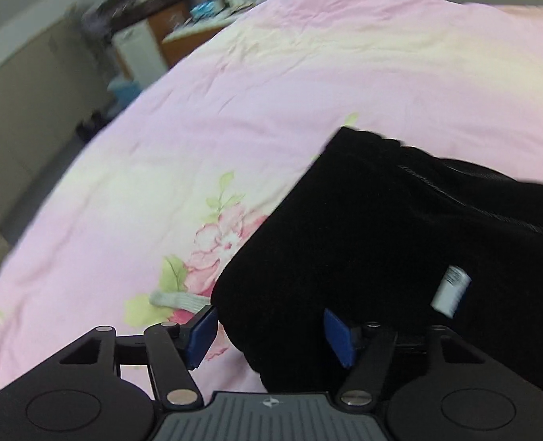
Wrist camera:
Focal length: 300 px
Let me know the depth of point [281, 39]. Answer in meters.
About 0.581 meters.
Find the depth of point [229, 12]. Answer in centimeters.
About 120.5 centimeters.
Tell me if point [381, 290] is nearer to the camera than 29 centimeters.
Yes.
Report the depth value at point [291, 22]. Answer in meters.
About 0.628 meters.
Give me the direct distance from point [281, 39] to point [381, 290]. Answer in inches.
About 24.1 inches.
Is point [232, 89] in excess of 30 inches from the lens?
No.
